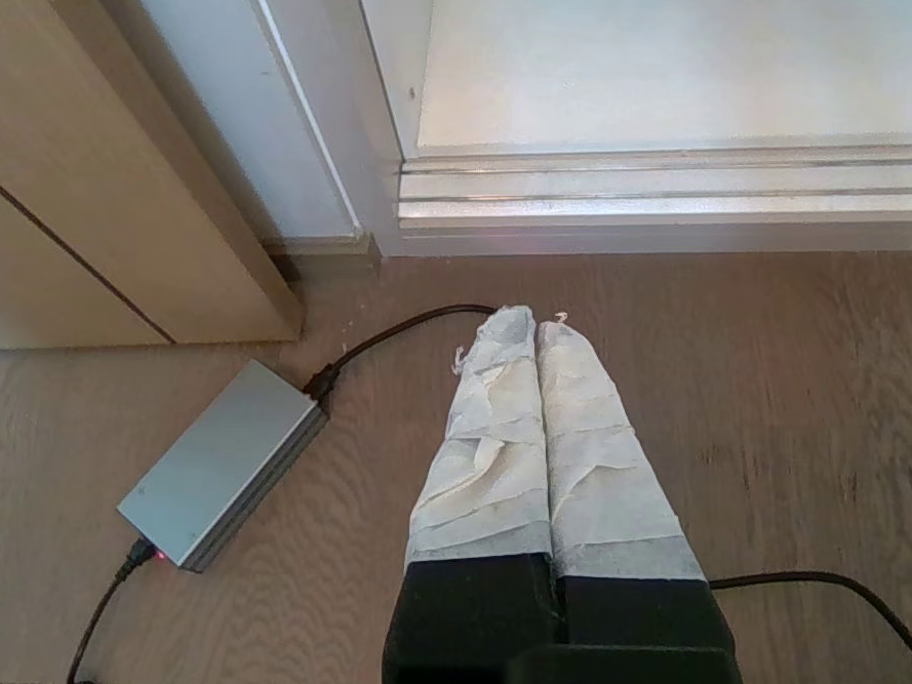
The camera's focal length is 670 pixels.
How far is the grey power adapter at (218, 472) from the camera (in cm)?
65.7
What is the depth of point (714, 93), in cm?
83.2
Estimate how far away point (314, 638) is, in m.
0.67
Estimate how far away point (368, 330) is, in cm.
81.4
